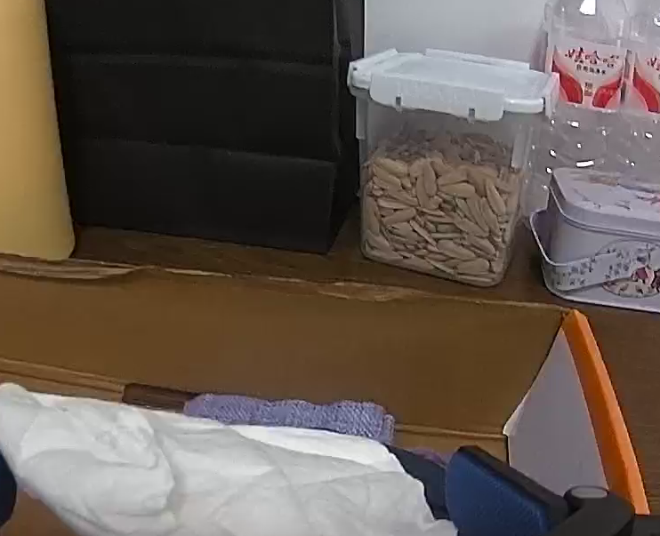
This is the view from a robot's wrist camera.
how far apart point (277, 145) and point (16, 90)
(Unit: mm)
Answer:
168 millimeters
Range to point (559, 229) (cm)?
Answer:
39.8 centimeters
